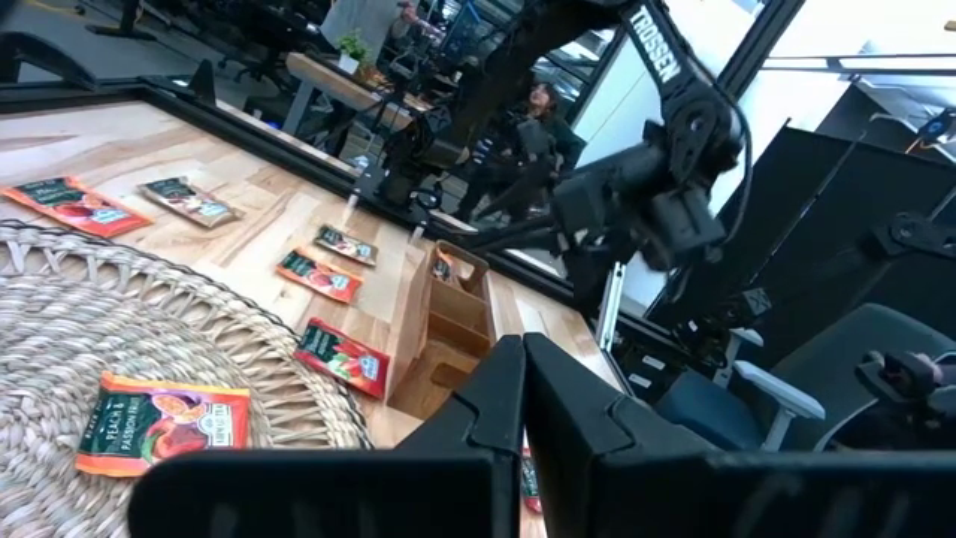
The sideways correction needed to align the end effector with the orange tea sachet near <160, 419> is 18.0 centimetres to the left.
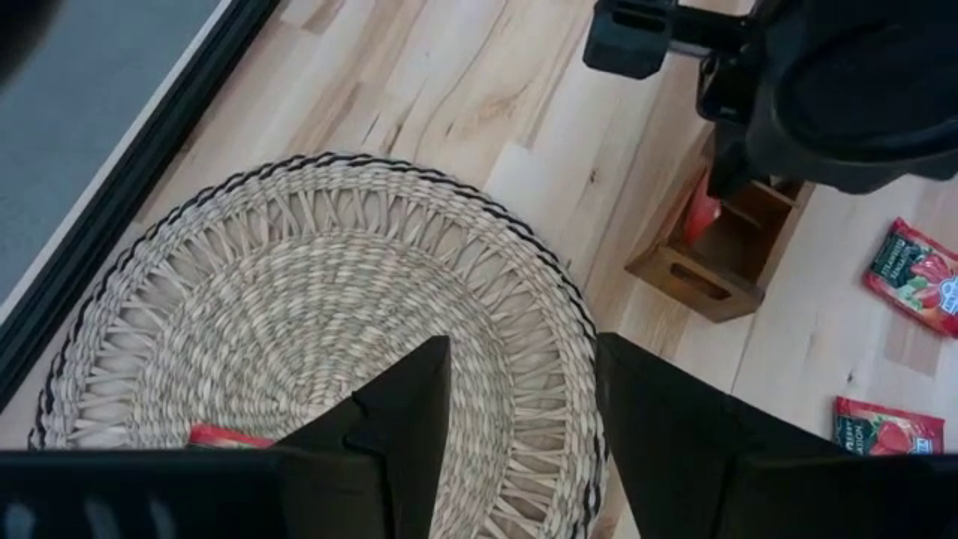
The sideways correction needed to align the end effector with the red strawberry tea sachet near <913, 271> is 30.5 centimetres to the right.
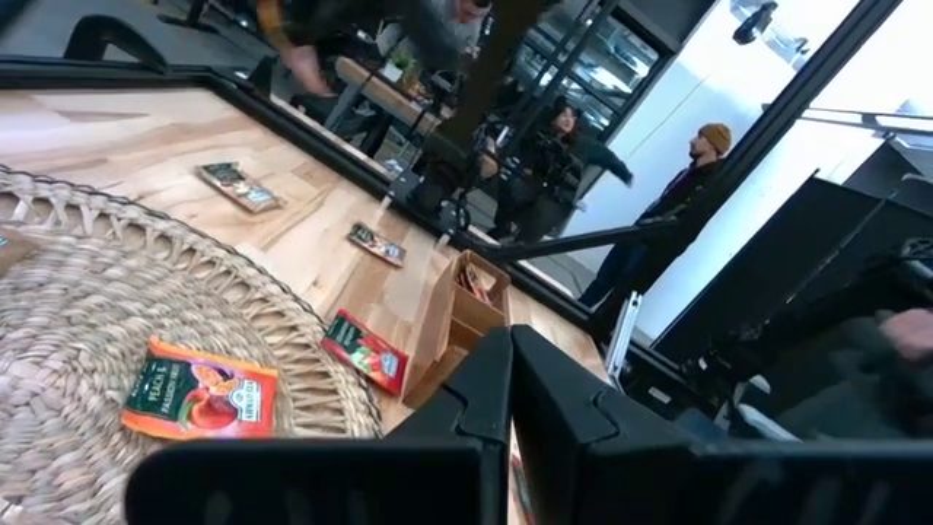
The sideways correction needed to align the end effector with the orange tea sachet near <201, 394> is 15.8 centimetres to the left.
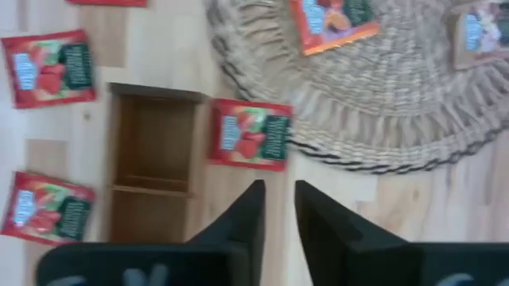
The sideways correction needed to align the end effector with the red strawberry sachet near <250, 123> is 1.5 centimetres to the left.
